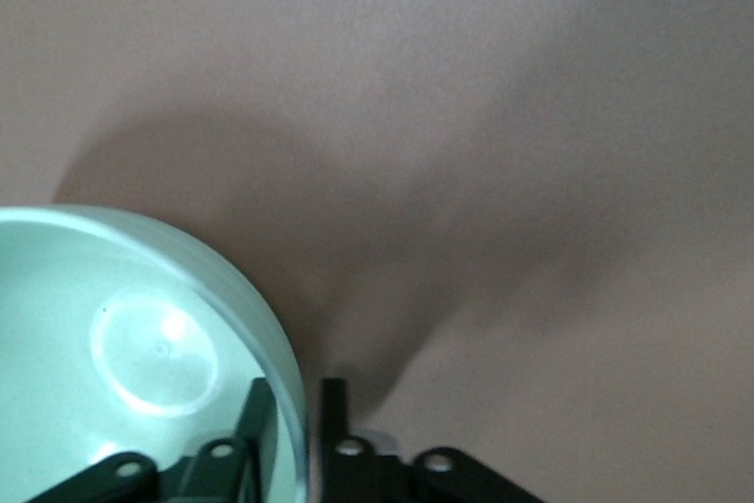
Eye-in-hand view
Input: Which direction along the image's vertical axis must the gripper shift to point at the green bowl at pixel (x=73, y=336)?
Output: Up, in its own frame.
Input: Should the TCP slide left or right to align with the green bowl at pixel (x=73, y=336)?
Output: I'd say left.
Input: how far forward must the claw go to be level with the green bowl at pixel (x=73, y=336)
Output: It's 1.6 cm.
